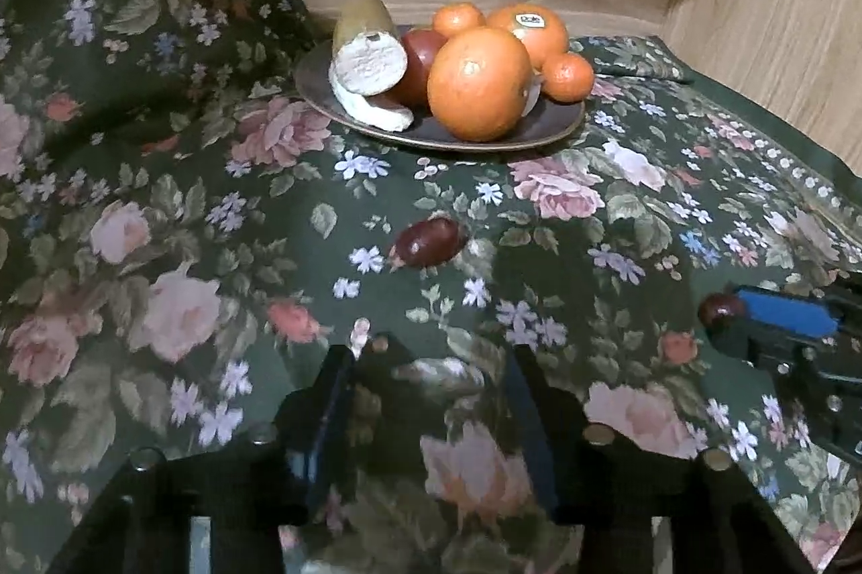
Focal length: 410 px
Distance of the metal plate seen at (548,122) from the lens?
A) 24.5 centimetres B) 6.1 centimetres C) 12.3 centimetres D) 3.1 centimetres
A
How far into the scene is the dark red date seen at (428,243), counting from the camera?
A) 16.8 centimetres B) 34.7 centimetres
A
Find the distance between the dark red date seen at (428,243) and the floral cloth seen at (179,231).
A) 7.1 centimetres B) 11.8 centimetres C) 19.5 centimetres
B
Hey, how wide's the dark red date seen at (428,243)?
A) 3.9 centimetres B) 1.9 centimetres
B
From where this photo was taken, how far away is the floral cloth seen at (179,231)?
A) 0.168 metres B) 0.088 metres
A
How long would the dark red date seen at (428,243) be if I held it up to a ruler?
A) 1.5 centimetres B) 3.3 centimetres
B
